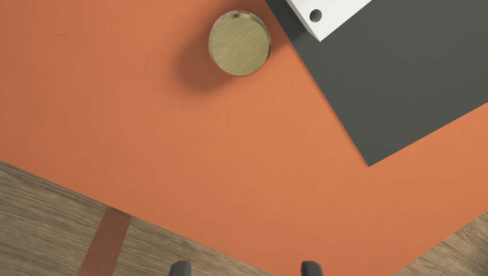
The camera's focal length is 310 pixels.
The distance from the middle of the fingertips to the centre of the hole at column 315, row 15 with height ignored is 0.11 m.
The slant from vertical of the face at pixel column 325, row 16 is 90°.
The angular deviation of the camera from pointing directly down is 32°.
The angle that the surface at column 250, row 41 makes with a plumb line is 90°.
